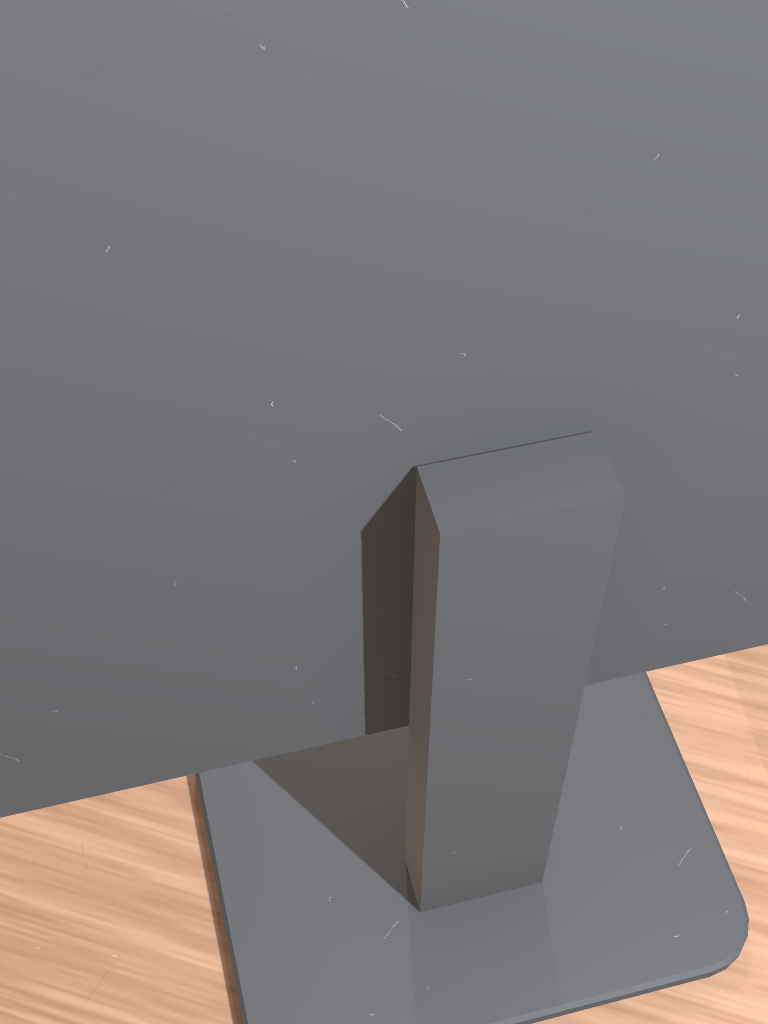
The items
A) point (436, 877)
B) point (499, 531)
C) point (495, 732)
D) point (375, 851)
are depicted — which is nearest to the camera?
point (499, 531)

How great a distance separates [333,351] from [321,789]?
324 millimetres

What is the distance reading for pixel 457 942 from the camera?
60.3 centimetres

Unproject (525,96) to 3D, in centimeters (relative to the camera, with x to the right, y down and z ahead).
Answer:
(3.2, -9.4, 32.1)

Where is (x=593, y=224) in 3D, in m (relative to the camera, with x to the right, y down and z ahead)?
(0.053, -0.072, 0.357)

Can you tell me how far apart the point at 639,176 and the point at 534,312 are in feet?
0.153

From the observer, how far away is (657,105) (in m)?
0.333

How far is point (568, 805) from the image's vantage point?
642 mm

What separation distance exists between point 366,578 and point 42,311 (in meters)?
0.156

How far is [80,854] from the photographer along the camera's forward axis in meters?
0.638

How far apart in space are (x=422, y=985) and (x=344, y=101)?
1.320 feet

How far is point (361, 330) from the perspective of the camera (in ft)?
1.199

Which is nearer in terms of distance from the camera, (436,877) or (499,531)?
(499,531)

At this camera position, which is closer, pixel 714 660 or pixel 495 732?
pixel 495 732

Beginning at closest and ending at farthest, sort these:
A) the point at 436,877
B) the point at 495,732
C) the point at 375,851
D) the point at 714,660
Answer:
the point at 495,732
the point at 436,877
the point at 375,851
the point at 714,660

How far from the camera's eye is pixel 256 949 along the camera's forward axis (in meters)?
0.601

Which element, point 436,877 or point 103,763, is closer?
point 103,763

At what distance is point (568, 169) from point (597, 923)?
1.227 ft

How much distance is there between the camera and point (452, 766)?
51.1 cm

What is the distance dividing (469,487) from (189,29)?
164 mm

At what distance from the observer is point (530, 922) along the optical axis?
608 millimetres

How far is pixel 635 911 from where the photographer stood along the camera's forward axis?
0.611 metres

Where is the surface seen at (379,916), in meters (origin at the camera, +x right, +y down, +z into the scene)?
(-0.002, 0.173, 0.610)
